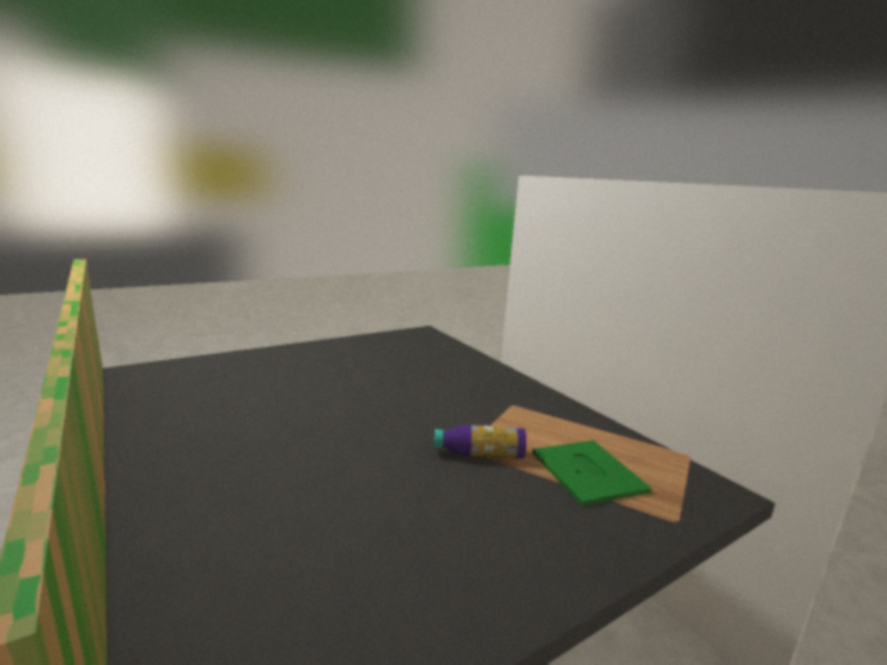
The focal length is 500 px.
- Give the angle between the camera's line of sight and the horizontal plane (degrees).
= 17
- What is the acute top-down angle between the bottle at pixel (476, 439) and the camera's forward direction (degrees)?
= 89
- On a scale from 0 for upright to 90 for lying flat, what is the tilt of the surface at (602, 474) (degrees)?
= 83
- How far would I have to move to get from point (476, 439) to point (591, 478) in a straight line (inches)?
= 7.4
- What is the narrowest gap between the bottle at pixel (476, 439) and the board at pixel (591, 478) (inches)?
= 0.7
